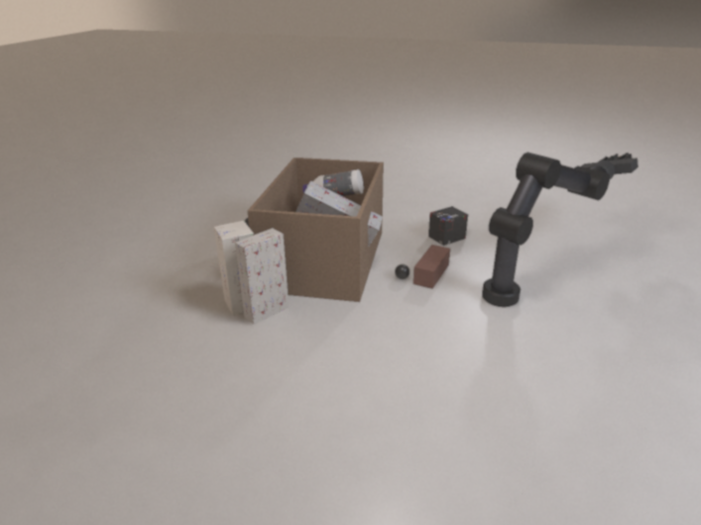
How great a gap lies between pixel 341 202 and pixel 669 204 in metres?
1.164

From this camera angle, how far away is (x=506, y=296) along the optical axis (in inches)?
49.42

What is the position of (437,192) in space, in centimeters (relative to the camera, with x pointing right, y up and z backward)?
(30.4, 24.4, -189.1)

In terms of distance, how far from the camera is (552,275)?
139.6 centimetres

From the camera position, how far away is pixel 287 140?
2.448 m

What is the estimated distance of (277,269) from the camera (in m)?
1.211

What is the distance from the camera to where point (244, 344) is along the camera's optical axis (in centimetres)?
116.3

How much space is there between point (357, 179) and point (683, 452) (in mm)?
898

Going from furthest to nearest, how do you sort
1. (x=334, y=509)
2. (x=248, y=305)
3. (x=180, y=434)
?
(x=248, y=305) → (x=180, y=434) → (x=334, y=509)

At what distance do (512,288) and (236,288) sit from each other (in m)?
0.639

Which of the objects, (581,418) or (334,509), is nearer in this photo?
(334,509)

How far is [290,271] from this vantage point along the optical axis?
50.92 inches

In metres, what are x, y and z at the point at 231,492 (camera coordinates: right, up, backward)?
(-0.184, -0.356, -0.842)

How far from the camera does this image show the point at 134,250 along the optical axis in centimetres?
154.2

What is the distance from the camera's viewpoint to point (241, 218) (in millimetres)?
1721

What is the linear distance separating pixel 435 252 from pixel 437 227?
160mm

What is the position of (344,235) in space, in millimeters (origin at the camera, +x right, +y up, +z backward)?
(-14, 61, -1217)

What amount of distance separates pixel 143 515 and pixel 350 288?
0.647m

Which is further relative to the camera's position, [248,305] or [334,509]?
[248,305]

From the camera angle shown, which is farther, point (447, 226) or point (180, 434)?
point (447, 226)

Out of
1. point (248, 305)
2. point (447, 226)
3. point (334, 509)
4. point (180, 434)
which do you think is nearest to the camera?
point (334, 509)

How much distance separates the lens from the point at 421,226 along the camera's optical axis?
165.8cm

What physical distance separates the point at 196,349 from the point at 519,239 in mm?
732
